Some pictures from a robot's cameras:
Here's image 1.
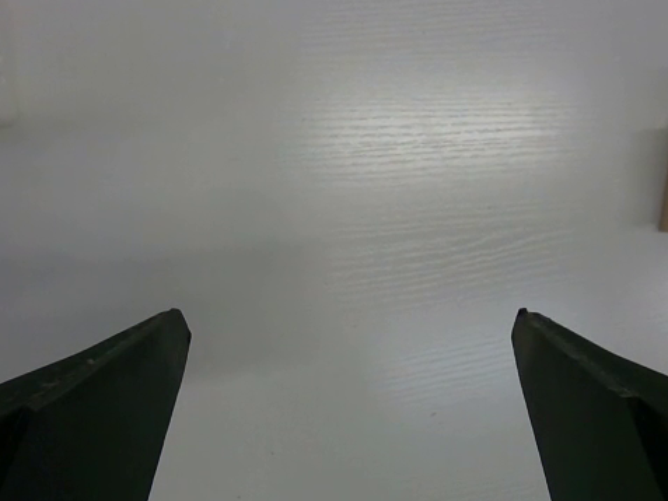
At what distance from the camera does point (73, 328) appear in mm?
I'd say 293 millimeters.
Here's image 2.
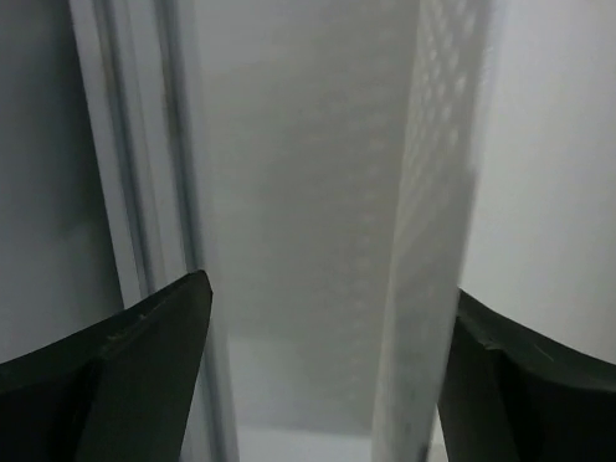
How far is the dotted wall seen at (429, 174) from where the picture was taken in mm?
Estimated at 162 millimeters.
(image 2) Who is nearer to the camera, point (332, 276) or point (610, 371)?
Point (610, 371), I think.
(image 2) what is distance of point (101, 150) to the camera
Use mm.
About 176 millimeters.
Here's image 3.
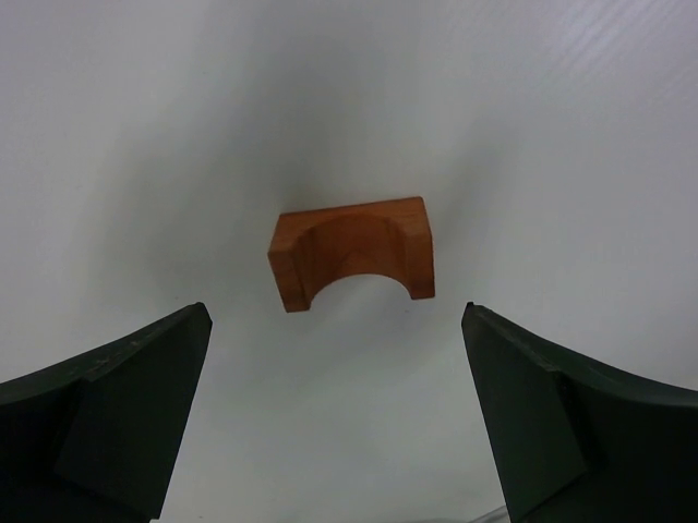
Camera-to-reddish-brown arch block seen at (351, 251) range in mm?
Its depth is about 176 millimeters.
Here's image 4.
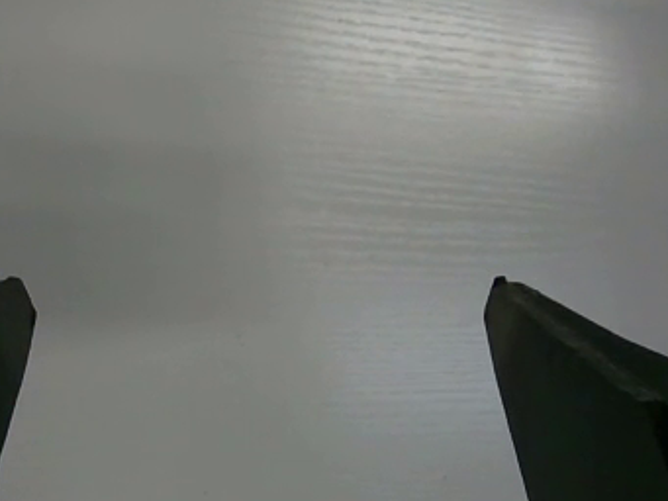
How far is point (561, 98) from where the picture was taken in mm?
296 millimeters.
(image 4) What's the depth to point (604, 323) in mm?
327 millimeters, roughly.
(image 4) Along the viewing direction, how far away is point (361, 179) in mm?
I'd say 289 millimeters.
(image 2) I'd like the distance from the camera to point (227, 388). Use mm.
Close to 213 millimeters.
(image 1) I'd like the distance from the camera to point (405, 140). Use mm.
Depth: 305 millimeters.
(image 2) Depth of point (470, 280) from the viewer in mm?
180 millimeters from the camera.
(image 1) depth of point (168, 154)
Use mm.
286 millimeters, roughly.
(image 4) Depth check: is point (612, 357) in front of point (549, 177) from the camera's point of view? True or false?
True.
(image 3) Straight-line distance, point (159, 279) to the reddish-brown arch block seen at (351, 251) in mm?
Looks like 92 millimeters.
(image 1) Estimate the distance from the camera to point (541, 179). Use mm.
323 millimeters or so.
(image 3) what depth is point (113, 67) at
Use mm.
I'd say 144 millimeters.
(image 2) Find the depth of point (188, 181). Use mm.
179 millimeters from the camera.
